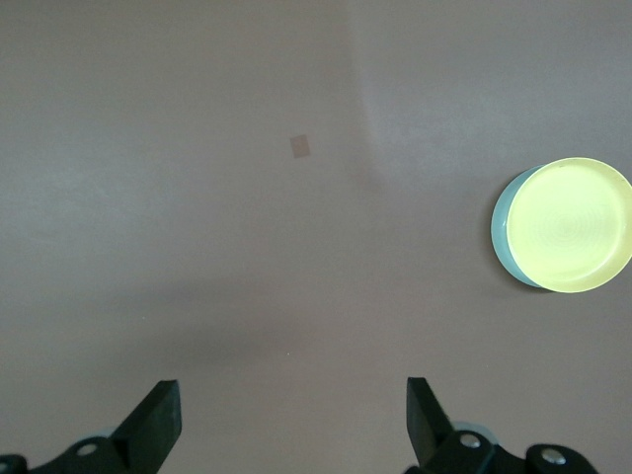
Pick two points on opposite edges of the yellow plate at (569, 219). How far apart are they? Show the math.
Physical size ≈ 18.8 cm
Opposite edges: (569, 158), (569, 291)
Size in the image = 291 - 158 = 133 px
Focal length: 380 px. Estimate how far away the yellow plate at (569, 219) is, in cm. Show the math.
Depth = focal length * physical size / size in the image = 380 * 18.8 / 133 = 53.7 cm
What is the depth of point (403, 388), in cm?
57.7
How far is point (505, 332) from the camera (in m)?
0.569
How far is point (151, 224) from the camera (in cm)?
55.5
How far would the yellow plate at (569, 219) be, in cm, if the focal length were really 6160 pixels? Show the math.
Depth = focal length * physical size / size in the image = 6160 * 18.8 / 133 = 870.7 cm
